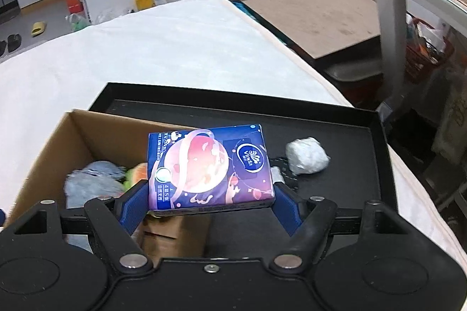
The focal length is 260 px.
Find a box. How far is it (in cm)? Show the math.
Pixel: (211, 170)
Edges: (148, 175), (269, 165)
Apparent span = sqrt((269 - 148)**2 + (175 - 165)**2) = 121 px
Physical span ~ 6.5 cm
Depth = focal length * physical span / apparent span = 260 * 6.5 / 121 = 14.0 cm
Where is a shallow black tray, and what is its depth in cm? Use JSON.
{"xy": [358, 175], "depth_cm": 28.1}
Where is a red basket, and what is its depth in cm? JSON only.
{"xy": [419, 66], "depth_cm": 40.0}
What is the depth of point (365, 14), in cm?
55.3
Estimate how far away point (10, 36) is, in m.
1.49
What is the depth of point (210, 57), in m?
0.46
